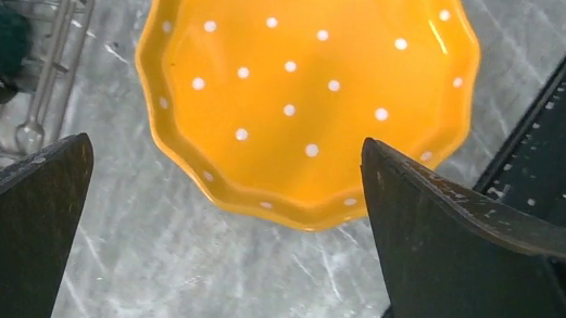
How far in front of the tool tip does the orange plate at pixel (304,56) sit along the gripper's pointing direction, ignoring sideways offset? Give it in inches. No need to be exact. Just the number.

4

